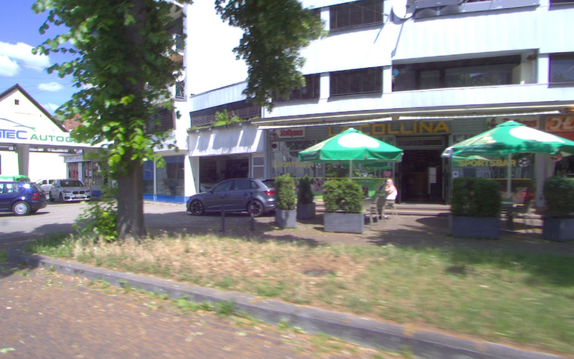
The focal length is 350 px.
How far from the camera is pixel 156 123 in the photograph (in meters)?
5.66

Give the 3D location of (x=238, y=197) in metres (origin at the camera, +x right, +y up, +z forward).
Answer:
(-1.82, -0.65, 13.15)

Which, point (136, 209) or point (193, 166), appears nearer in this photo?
point (136, 209)

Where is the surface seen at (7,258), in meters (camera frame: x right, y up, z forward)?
(-5.03, -1.37, 6.12)

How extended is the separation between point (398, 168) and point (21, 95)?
48847mm

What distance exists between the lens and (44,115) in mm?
45301

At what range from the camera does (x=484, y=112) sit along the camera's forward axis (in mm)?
12440

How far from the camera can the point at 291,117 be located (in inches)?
561

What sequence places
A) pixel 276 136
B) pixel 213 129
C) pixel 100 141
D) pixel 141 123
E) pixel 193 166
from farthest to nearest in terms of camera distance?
1. pixel 193 166
2. pixel 213 129
3. pixel 276 136
4. pixel 100 141
5. pixel 141 123

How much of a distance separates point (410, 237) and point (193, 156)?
14.6 m

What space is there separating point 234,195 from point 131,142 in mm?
8068

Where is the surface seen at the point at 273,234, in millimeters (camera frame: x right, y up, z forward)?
(-367, -1390, 9280)

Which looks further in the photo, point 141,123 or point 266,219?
point 266,219

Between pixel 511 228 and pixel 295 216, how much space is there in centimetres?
596

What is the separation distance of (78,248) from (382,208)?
8.50m

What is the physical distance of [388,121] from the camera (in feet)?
42.7

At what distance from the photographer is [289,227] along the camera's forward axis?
9.90 meters

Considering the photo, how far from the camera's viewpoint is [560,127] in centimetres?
1269

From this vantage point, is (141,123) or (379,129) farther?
(379,129)

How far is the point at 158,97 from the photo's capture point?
5.55 metres

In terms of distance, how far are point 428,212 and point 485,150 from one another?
437 centimetres

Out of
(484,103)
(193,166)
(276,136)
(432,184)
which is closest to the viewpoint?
(484,103)

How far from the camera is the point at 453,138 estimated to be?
530 inches
